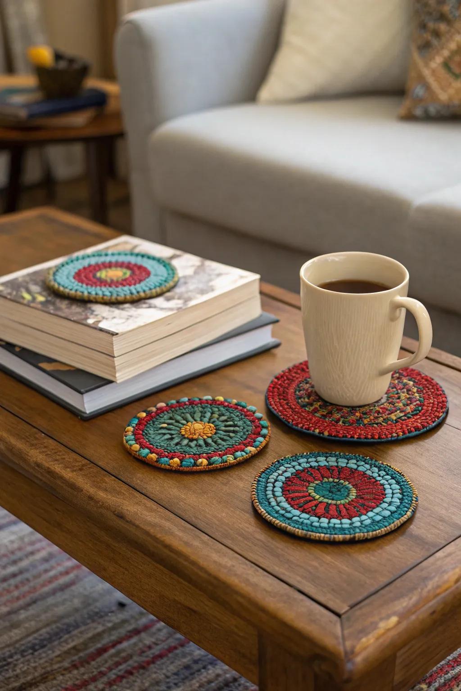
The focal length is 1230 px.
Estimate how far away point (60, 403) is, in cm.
103.8
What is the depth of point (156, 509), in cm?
90.0
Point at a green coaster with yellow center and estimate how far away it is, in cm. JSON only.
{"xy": [196, 433], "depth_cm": 97.8}
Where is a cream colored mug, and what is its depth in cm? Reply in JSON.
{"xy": [358, 325], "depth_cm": 97.5}
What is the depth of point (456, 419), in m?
1.006
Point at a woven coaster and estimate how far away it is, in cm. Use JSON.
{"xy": [359, 421], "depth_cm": 99.3}
